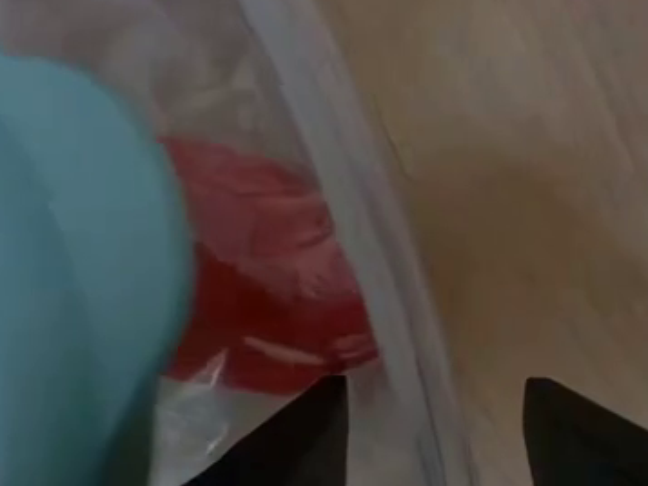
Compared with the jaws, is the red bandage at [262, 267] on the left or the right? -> left
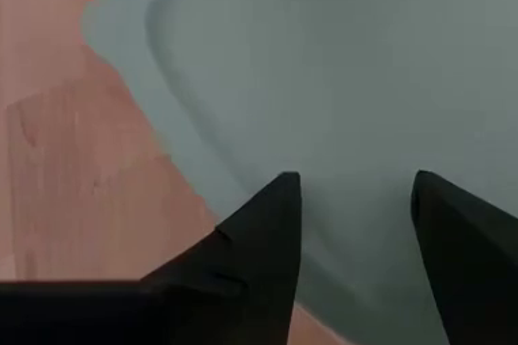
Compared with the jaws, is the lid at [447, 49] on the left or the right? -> right
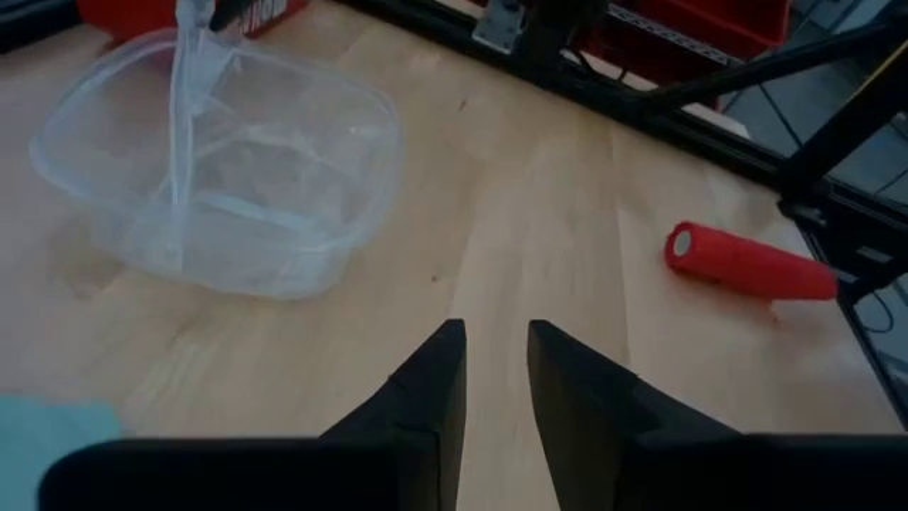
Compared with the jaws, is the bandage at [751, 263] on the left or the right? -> right
